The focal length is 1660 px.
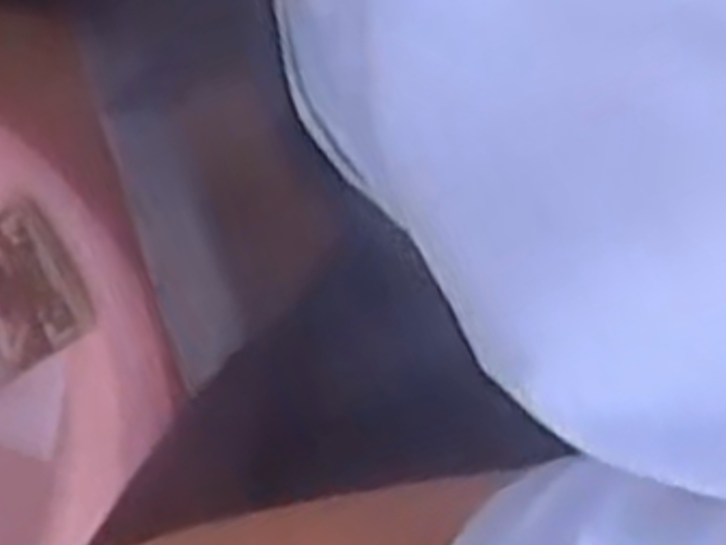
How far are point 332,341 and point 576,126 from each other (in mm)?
303

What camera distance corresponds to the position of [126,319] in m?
0.790

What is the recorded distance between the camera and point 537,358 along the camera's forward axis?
1.004 feet

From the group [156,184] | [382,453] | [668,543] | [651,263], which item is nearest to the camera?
[651,263]

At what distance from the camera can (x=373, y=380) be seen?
0.539 m

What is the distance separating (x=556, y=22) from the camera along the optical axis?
24.4 centimetres

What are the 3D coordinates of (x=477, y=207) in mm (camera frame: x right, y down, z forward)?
(20, -12, 297)

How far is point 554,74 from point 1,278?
23.33 inches

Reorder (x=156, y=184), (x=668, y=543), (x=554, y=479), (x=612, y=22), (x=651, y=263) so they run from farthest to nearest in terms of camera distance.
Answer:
1. (x=156, y=184)
2. (x=554, y=479)
3. (x=668, y=543)
4. (x=651, y=263)
5. (x=612, y=22)

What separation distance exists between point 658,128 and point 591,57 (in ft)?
0.047

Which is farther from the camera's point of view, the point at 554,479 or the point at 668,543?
the point at 554,479

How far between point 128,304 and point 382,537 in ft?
1.405

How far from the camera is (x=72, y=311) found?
79.5 cm

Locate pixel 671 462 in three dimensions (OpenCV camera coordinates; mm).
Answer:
(51, 31, 282)

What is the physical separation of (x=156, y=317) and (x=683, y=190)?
1.862 ft

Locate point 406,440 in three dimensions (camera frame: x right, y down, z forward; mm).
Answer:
(13, 53, 531)

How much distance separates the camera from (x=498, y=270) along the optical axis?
30.2 cm

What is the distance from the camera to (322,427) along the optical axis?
21.11 inches

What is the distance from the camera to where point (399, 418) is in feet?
1.747

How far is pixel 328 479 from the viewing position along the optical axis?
52.9 cm

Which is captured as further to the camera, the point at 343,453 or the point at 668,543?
the point at 343,453

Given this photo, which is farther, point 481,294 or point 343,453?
point 343,453

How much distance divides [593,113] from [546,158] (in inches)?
0.73
